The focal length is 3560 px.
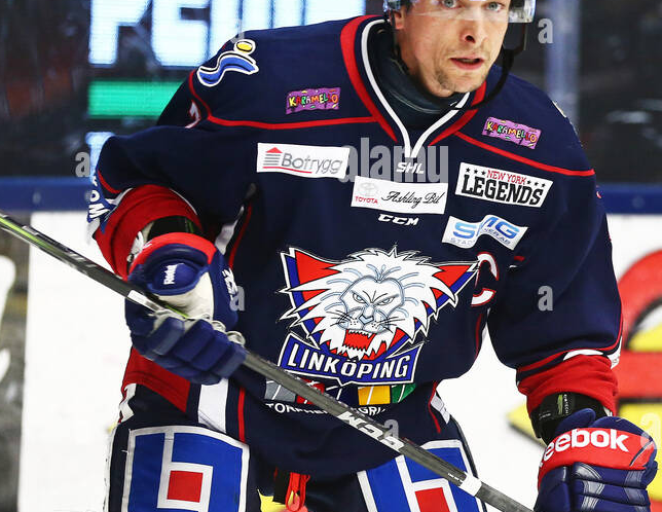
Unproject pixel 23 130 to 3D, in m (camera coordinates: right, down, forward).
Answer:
(-0.76, -0.31, 8.83)

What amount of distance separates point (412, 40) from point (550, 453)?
759mm

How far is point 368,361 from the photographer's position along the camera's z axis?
241 inches

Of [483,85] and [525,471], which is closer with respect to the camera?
[483,85]

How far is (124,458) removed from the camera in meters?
5.93

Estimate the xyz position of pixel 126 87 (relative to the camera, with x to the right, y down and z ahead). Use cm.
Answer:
(-52, -43, 901)

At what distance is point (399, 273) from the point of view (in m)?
6.10

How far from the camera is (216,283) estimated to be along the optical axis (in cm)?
575

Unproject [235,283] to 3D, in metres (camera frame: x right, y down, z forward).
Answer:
(-0.16, 0.05, 6.13)

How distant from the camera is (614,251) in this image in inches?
384

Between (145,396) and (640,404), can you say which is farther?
(640,404)

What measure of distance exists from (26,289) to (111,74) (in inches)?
24.4

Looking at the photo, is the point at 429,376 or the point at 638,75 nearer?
the point at 429,376

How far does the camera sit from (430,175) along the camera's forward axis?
611 cm

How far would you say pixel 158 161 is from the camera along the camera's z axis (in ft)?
20.0

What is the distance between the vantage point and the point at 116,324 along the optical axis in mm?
8880

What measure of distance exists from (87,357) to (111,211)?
8.92ft

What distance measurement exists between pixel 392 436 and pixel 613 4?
3.91 metres

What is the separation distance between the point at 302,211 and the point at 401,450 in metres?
0.44

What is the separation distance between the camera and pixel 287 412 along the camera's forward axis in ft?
20.1

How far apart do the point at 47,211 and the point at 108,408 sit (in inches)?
20.2
